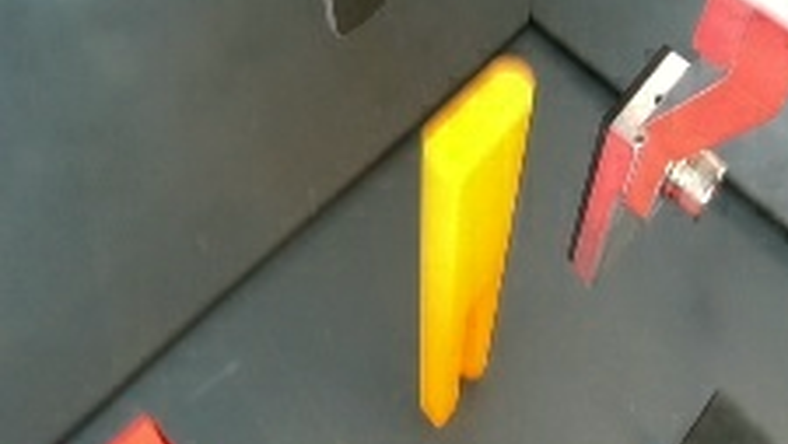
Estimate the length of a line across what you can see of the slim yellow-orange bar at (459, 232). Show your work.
Actual size ≈ 19.8 cm
Opposite edges: (428, 416), (487, 68)
Size in the image = √((487 - 428)² + (416 - 68)²) = 353 px
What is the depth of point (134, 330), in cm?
27.2
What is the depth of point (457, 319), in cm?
21.0
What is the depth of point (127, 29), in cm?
26.4
